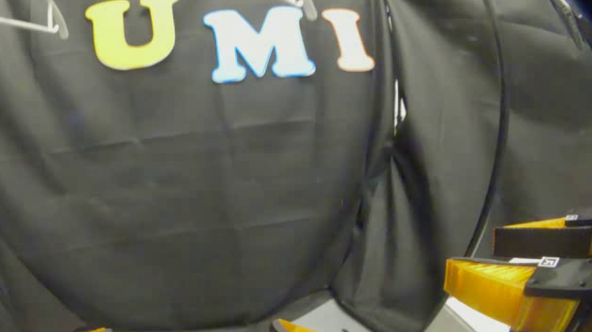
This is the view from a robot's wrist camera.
(1) Tell me how far into the scene the spot at pixel (215,315) sits, measured from the camera.
1) 102 centimetres
2) 72 centimetres
Solution: 1)
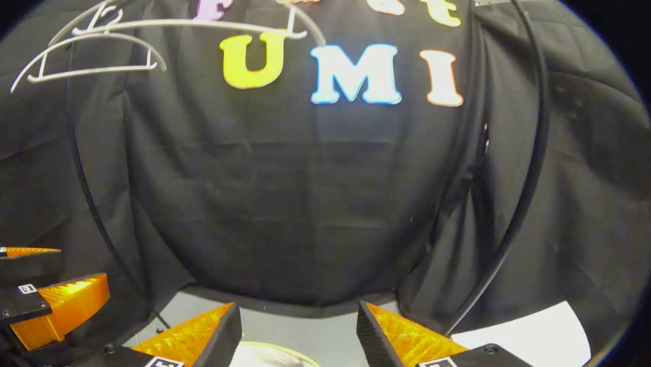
(2) Tell me how far into the scene the grey floor at (337,340) sits, measured from the camera.
1) 95 centimetres
2) 140 centimetres
Solution: 1)
